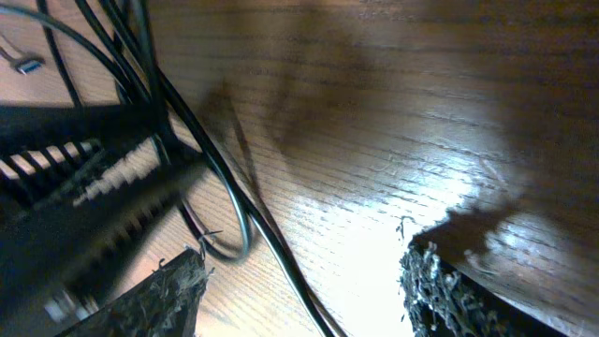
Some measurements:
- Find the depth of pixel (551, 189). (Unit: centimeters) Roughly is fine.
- 7 cm
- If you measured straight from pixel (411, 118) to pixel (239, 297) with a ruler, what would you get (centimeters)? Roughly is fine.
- 14 cm
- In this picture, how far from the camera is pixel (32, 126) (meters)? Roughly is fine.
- 0.09 m
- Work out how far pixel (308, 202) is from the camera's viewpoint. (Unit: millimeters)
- 112 mm
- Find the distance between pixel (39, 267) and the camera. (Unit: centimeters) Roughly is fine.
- 7 cm
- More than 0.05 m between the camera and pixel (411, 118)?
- Yes
